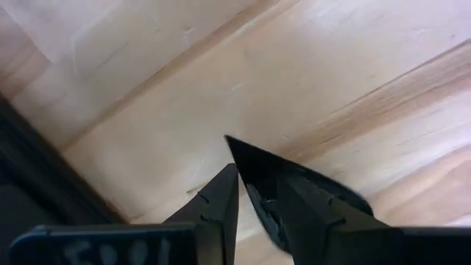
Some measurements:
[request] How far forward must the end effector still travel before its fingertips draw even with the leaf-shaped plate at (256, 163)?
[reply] The leaf-shaped plate at (256, 163): 7 mm.
